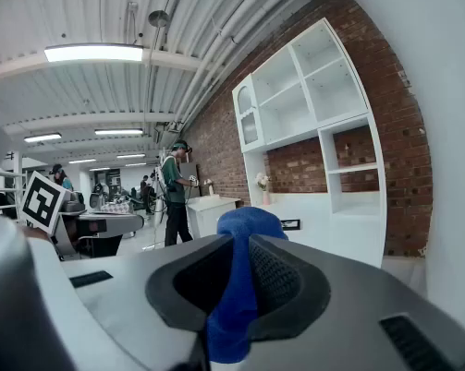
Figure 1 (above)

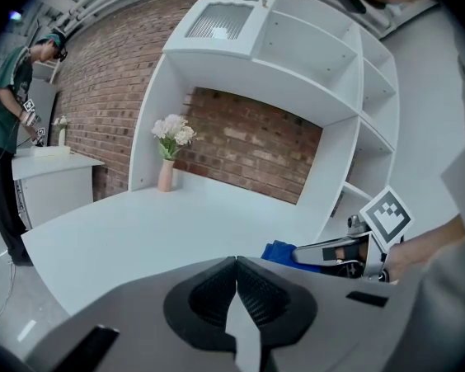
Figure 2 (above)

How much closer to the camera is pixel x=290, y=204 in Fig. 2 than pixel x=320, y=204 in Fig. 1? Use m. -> 0.34
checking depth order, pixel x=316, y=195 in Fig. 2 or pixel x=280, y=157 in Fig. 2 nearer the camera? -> pixel x=316, y=195 in Fig. 2
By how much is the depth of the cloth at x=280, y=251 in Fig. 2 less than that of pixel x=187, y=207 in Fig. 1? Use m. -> 2.04
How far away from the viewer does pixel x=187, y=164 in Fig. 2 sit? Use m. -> 0.66
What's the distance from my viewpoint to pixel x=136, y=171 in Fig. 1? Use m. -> 4.22
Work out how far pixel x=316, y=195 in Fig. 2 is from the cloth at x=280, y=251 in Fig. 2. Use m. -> 0.38
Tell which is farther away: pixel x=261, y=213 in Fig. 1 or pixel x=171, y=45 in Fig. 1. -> pixel x=171, y=45 in Fig. 1
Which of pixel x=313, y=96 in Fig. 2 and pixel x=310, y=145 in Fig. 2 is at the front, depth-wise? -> pixel x=313, y=96 in Fig. 2
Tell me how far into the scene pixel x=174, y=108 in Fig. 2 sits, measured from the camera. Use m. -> 0.48
